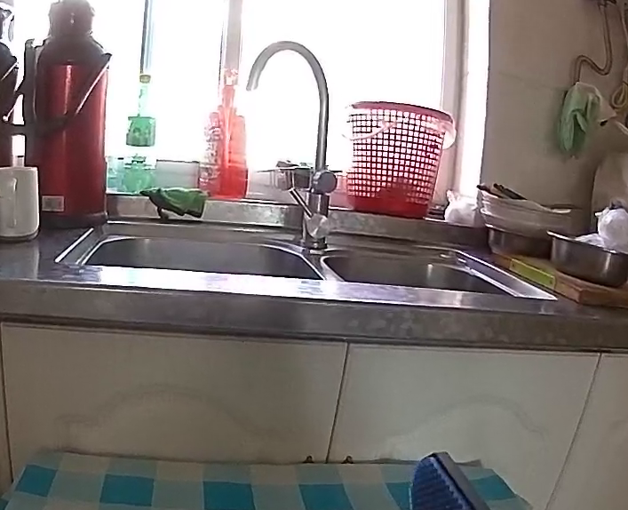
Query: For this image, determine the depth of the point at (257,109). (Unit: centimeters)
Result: Roughly 115 cm.
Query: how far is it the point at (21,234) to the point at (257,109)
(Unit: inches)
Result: Roughly 24 in.
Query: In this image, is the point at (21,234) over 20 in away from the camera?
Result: Yes.
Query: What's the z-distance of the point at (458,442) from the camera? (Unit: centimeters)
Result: Roughly 69 cm.
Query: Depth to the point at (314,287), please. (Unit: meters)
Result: Roughly 0.64 m.
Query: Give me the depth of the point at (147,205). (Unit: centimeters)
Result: Roughly 104 cm.
